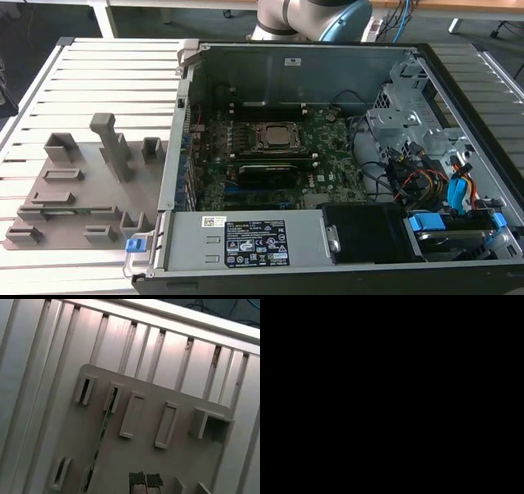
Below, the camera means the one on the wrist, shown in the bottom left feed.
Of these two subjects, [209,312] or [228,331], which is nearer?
[228,331]

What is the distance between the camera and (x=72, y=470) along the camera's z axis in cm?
34.9

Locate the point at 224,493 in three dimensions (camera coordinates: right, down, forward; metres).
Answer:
(0.127, 0.130, 0.366)

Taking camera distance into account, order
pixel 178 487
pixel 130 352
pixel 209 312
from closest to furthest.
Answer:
pixel 178 487
pixel 130 352
pixel 209 312

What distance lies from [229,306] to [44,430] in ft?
3.635

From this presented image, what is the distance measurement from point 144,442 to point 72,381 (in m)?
0.124

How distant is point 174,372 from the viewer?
0.357m

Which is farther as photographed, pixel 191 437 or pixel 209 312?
pixel 209 312

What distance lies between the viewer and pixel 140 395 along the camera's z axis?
0.339 metres

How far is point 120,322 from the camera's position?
35.2cm

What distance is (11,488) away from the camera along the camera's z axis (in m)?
0.353

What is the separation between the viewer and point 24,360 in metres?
0.347

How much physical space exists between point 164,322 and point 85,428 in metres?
0.176

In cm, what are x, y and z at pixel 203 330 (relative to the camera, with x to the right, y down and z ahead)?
(10.1, -8.9, 35.7)

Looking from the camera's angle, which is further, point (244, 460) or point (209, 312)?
point (209, 312)

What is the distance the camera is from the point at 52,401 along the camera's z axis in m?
0.353

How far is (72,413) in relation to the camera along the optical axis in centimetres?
34.7

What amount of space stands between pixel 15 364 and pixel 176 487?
0.262m

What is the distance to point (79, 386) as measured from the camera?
12.81 inches

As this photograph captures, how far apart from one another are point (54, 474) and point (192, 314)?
0.273 meters

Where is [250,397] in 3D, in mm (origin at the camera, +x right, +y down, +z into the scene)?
(164, 2, 364)

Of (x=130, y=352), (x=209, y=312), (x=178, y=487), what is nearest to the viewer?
(x=178, y=487)

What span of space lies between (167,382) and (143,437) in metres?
0.079
